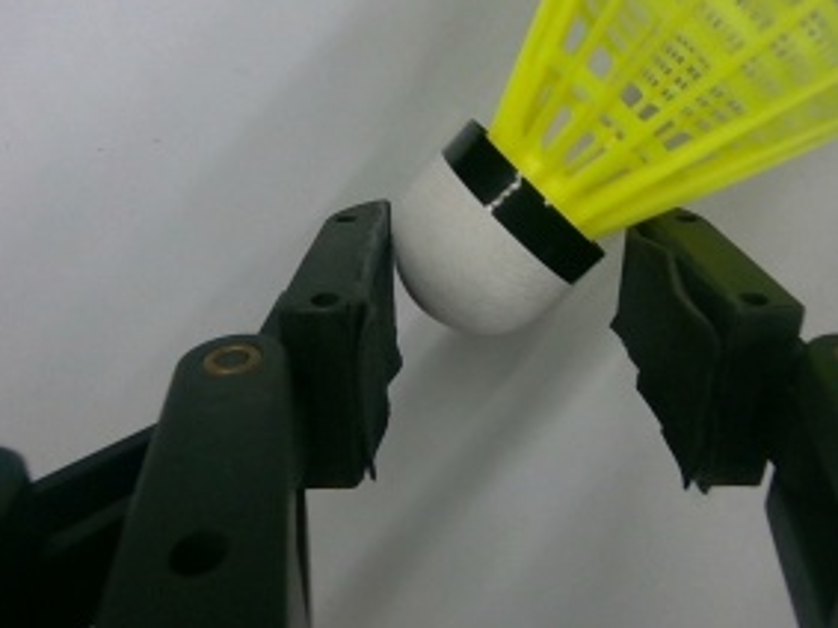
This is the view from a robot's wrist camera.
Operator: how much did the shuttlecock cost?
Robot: i can't tell its price from the photo.
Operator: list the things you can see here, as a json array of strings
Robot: ["yellow shuttlecock with a white tip and black band", "left black gripper finger", "right black gripper finger", "plain pale grey surface"]
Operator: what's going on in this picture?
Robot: a yellow shuttlecock with a white rounded tip and a black band is on a pale surface, with its tip between the two dark fingers of a gripper.
Operator: The cork at (466,271) — how long is it? (in mm) Reply in plain English.
Robot: Tip to tip, the cork at (466,271) measures about 23 mm.
Operator: Estimate the camera's range to the cork at (466,271). (in mm) Reply in plain English.
Robot: Looking through the camera, the cork at (466,271) is about 81 mm away.
